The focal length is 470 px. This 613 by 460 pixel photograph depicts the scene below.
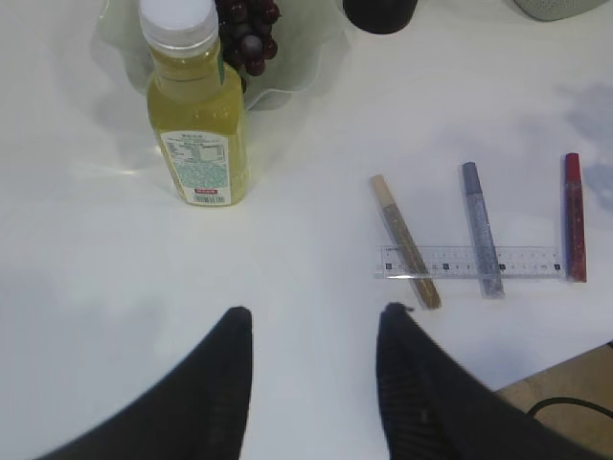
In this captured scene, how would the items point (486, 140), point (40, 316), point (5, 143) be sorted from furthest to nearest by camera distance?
point (486, 140) > point (5, 143) > point (40, 316)

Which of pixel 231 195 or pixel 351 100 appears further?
pixel 351 100

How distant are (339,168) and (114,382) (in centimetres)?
26.1

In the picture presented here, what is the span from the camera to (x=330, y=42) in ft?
1.659

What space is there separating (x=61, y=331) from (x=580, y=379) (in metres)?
0.438

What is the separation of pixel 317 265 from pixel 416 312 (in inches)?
3.64

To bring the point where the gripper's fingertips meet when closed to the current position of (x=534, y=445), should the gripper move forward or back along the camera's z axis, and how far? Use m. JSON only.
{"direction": "back", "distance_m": 0.056}

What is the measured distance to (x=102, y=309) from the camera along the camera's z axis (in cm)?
37.9

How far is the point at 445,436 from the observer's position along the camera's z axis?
0.069 meters

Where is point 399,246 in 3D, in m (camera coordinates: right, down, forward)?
(0.082, 0.028, 0.414)

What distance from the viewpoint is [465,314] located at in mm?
404

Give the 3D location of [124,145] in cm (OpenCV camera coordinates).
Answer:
(-16.7, -6.4, 43.5)

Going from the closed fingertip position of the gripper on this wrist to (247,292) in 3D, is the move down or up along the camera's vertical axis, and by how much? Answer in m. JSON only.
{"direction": "down", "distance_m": 0.034}

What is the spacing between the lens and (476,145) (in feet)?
1.543

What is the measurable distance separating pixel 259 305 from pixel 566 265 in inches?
10.93

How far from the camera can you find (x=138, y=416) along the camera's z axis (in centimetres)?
7.2

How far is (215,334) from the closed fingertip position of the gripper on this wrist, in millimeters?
30

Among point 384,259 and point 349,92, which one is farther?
point 349,92

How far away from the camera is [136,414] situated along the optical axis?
72 millimetres

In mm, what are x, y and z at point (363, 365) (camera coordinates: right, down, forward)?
(45, 122, 380)

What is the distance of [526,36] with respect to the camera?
53.3 centimetres

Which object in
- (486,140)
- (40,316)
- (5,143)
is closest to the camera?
(40,316)

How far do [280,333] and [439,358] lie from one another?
304 millimetres

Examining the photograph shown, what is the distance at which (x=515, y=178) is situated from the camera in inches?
18.08

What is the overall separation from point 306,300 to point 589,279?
25.7cm

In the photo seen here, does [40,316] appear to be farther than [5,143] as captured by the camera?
No

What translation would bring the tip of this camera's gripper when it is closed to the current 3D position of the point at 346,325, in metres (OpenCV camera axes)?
(0.030, 0.060, 0.270)
